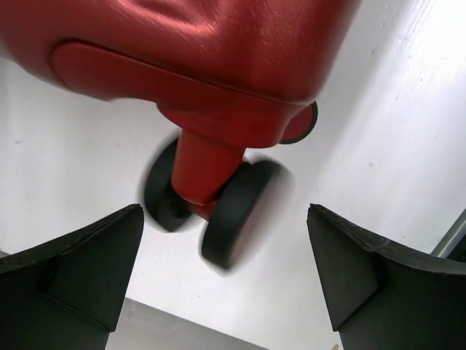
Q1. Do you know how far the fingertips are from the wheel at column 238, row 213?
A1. 0.027 metres

